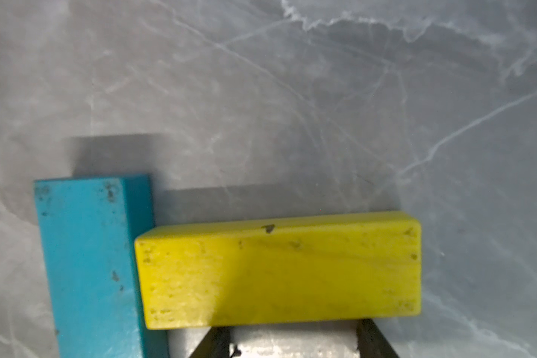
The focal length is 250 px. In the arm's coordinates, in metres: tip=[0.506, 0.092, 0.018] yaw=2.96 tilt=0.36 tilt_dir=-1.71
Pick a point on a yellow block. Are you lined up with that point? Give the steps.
Yellow block: pixel (280, 269)
Spot straight below the gripper: (295, 326)
Gap right in the picture ≈ -0.005 m
Gap up in the picture ≈ 0.028 m
Picture right, in the arm's axes = (cos(yaw), sin(yaw)) = (cos(2.96), sin(2.96)) = (-0.984, 0.181)
Picture up, in the arm's axes = (-sin(yaw), cos(yaw)) = (-0.181, -0.984)
Move = gap right × picture right + gap up × picture up = -0.005 × (-0.984, 0.181) + 0.028 × (-0.181, -0.984) = (0.000, -0.028) m
Goal = tip + move = (0.506, 0.092) + (0.000, -0.028) = (0.506, 0.064) m
Length of the move = √(0.000² + (-0.028)²) = 0.028 m
Lined up (within 0.02 m)? 0.028 ≥ 0.02, so no
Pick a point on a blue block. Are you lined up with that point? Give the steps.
Blue block: pixel (93, 280)
Spot straight below the gripper: (295, 326)
Gap right in the picture ≈ -0.065 m
Gap up in the picture ≈ 0.023 m
Picture right, in the arm's axes = (cos(yaw), sin(yaw)) = (cos(2.96), sin(2.96)) = (-0.984, 0.181)
Picture up, in the arm's axes = (-sin(yaw), cos(yaw)) = (-0.181, -0.984)
Move = gap right × picture right + gap up × picture up = -0.065 × (-0.984, 0.181) + 0.023 × (-0.181, -0.984) = (0.060, -0.034) m
Goal = tip + move = (0.506, 0.092) + (0.060, -0.034) = (0.566, 0.058) m
Length of the move = √(0.060² + (-0.034)²) = 0.069 m
Lined up (within 0.02 m)? 0.069 ≥ 0.02, so no
